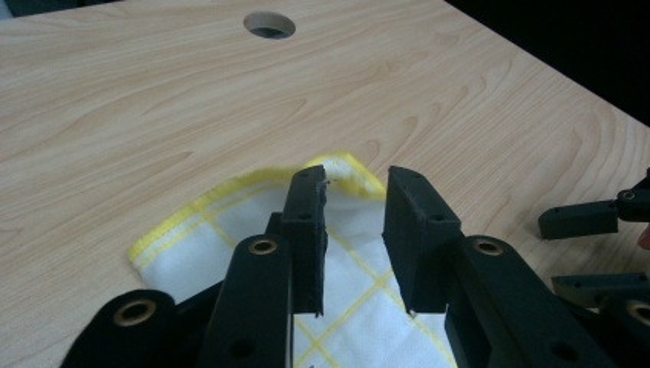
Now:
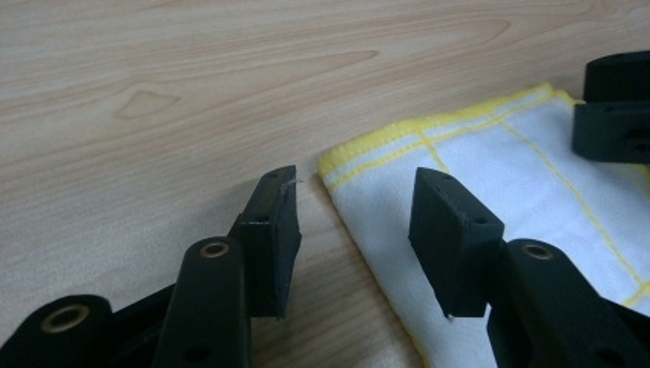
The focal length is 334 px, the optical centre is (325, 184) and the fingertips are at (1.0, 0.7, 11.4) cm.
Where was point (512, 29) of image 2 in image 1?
[308, 104]
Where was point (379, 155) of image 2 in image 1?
[169, 238]
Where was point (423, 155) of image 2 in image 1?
[206, 229]
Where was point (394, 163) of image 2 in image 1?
[183, 241]
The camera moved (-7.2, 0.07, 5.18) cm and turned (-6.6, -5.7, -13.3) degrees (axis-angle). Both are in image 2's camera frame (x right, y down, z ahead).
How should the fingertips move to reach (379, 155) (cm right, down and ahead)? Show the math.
In image 1: (169, 238)
Lens distortion: small
With the camera's turn undone = (169, 238) rotated by (6.6, 5.7, 13.3) degrees = (205, 166)
Disparity in x = 205 - 379 = -174 px
Pixels from centre = 205 - 325 = -120 px
Depth = (focal length * move right - pixels from centre * move ahead) / disparity = (334 * (-7.2) - (-120) * 5.18) / (-174) = (-2404.8 - (-621.6)) / (-174) = -1783.2 / (-174) = 10.2 cm
Right of the camera = (x - centre x) * depth / focal length = (379 - 325) * 10.2 / 334 = 1.6 cm
Down from the camera = (y - centre y) * depth / focal length = (155 - 184) * 10.2 / 334 = -0.9 cm
Offset = (right, down, depth) - fingertips = (1.6, -0.9, 10.2) - (1.0, 0.7, 11.4) = (0.6, -1.6, -1.2) cm
Would closing now pinch that exact spot? no
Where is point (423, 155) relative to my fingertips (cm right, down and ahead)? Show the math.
In image 1: (206, 229)
Lens distortion: small
With the camera's turn undone = (206, 229) rotated by (6.6, 5.7, 13.3) degrees = (240, 166)
Disparity in x = 240 - 423 = -183 px
Pixels from centre = 240 - 325 = -85 px
Depth = (focal length * move right - pixels from centre * move ahead) / disparity = (334 * (-7.2) - (-85) * 5.18) / (-183) = (-2404.8 - (-440.3)) / (-183) = -1964.5 / (-183) = 10.7 cm
Right of the camera = (x - centre x) * depth / focal length = (423 - 325) * 10.7 / 334 = 3.1 cm
Down from the camera = (y - centre y) * depth / focal length = (155 - 184) * 10.7 / 334 = -0.9 cm
Offset = (right, down, depth) - fingertips = (3.1, -0.9, 10.7) - (1.0, 0.7, 11.4) = (2.1, -1.6, -0.7) cm
Would closing now pinch that exact spot? maybe
